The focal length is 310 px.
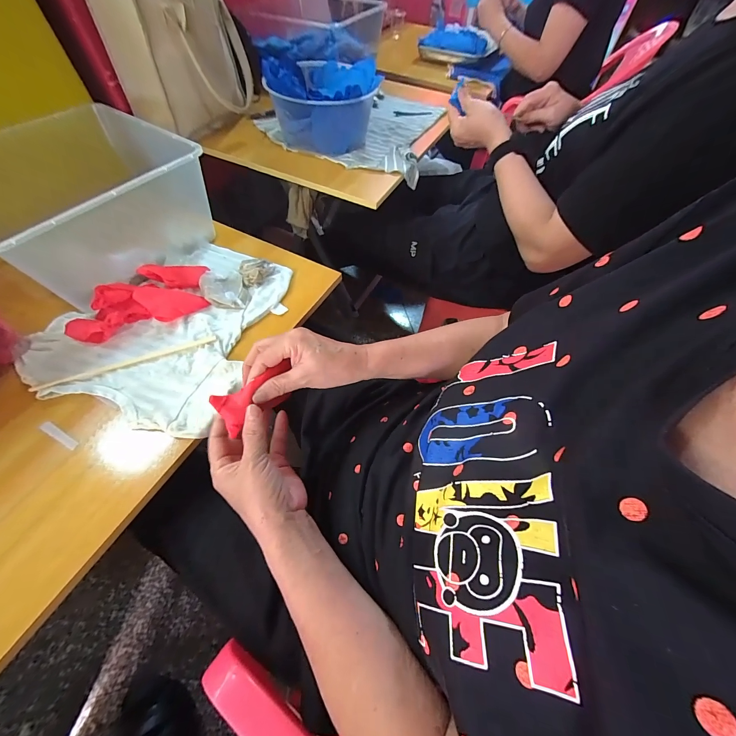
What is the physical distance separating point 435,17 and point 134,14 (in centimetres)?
187.2

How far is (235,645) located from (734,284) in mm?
479

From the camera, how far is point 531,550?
163 mm

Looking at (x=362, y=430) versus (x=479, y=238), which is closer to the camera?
(x=362, y=430)

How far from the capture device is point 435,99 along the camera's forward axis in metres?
0.867

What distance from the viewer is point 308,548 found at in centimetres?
27.7

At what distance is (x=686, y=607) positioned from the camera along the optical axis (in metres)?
0.112

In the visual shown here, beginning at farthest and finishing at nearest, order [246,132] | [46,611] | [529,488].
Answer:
1. [246,132]
2. [46,611]
3. [529,488]

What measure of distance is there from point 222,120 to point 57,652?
118.5 centimetres

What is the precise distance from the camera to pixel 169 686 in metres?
0.616

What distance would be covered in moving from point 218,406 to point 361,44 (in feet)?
3.353

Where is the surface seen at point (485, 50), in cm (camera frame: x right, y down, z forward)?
(40.6, -110.1, 108.0)

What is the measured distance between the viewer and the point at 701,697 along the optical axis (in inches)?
4.11

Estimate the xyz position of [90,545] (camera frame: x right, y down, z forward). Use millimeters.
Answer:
(-286, 182, 321)

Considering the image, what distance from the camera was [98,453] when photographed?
1.207ft

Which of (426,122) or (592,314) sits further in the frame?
(426,122)

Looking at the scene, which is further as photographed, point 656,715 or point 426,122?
point 426,122

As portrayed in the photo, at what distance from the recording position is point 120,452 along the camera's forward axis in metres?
0.371

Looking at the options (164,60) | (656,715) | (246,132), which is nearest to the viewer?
(656,715)

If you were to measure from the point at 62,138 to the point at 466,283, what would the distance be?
2.554ft

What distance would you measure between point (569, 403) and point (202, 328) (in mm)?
464

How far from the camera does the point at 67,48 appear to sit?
0.600 m

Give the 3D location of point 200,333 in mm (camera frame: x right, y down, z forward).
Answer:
(-246, -50, 457)
